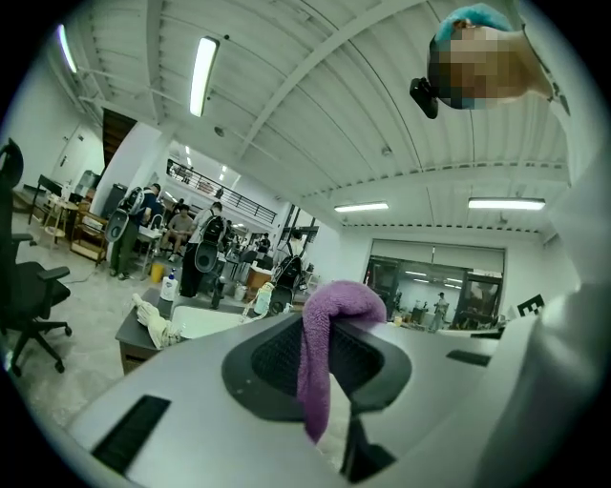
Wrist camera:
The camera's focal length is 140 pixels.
How far back from the lens is the surface at column 267, row 116, in metres?
1.38 m

Work out which of the surface at column 395, row 271 and the surface at column 424, row 175 is closer to the camera.
the surface at column 424, row 175

Give me the range from the camera to the surface at column 398, row 294. (Unit: metres)
3.37 m

Length of the straight line joining the surface at column 395, row 271 and the surface at column 381, row 170, in metres?
2.78 m

How far does the camera sit from the surface at column 381, row 170, in metres?
1.96 m

Depth of the surface at column 221, row 316 from the viewer, in metres?
0.69 m

What is the distance between the camera and the surface at column 257, row 136, in metres?
1.98 m

